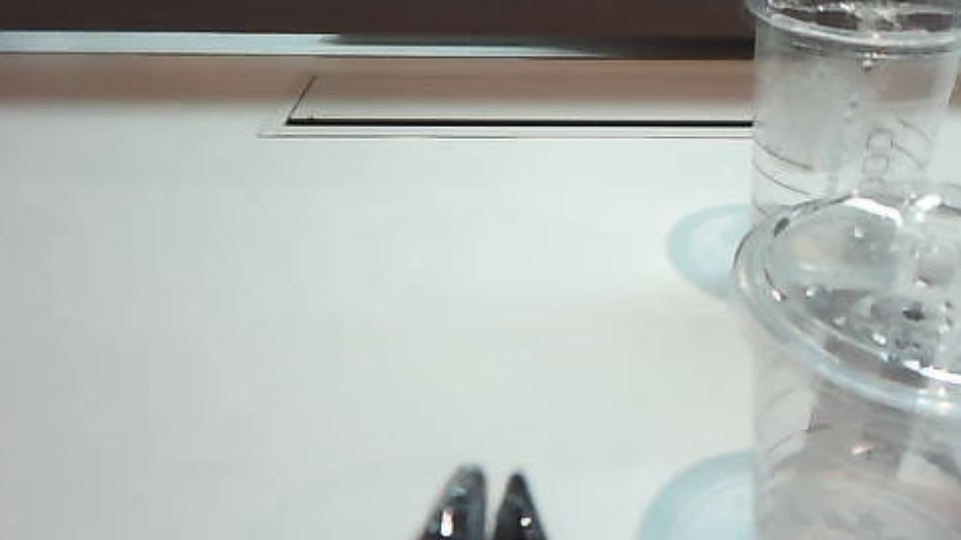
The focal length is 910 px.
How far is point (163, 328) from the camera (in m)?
0.411
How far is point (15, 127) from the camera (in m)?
0.601
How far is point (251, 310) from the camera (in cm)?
42.2
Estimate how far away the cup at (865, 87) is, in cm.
35.7
